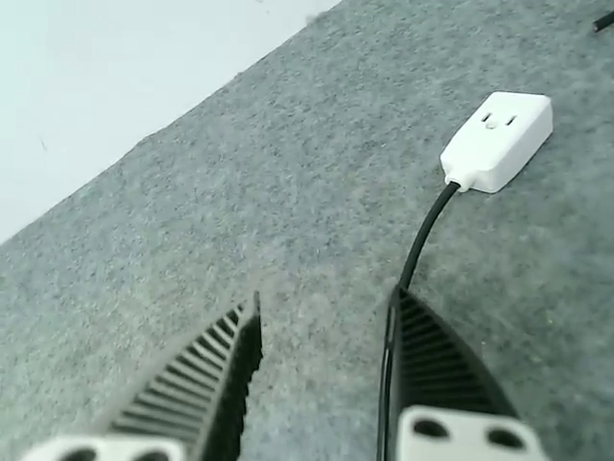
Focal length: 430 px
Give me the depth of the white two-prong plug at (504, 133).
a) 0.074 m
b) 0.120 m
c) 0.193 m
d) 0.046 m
c) 0.193 m

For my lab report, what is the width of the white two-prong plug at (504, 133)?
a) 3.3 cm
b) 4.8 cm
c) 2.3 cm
a) 3.3 cm

